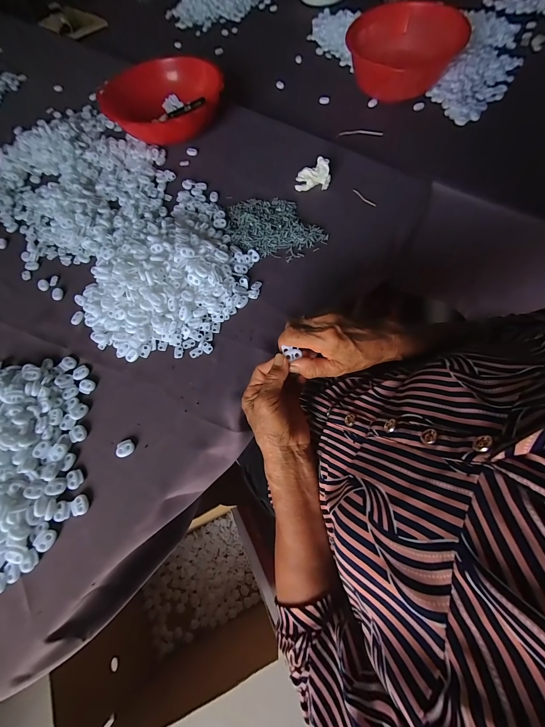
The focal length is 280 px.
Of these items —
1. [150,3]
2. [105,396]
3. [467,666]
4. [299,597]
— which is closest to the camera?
[467,666]

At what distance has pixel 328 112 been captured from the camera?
68.7cm

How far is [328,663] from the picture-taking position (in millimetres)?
222

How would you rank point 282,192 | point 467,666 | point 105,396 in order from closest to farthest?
point 467,666 → point 105,396 → point 282,192

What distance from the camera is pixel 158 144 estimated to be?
58.1 centimetres

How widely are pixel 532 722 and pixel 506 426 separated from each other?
12.4cm

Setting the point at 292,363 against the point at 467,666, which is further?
the point at 292,363

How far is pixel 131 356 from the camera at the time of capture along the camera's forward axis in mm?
407

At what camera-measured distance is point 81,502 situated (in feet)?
1.10

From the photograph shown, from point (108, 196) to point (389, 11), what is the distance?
2.379 feet

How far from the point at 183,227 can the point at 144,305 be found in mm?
151

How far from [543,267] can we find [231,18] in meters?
1.14

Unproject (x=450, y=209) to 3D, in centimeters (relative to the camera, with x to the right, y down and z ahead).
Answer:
(34.3, -29.7, 54.6)

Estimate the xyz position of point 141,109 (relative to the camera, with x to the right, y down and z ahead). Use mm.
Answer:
(-292, -566, 631)

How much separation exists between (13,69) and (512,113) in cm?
127.3

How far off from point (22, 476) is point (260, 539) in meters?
0.54

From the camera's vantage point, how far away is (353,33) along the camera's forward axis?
2.045ft

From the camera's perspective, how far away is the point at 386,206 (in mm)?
509

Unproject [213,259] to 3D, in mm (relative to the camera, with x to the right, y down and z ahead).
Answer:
(-93, -163, 442)

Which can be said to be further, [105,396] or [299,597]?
[105,396]

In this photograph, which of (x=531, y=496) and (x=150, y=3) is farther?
(x=150, y=3)

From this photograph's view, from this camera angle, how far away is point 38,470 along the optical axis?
346mm

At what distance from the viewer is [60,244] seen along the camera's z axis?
50.4cm
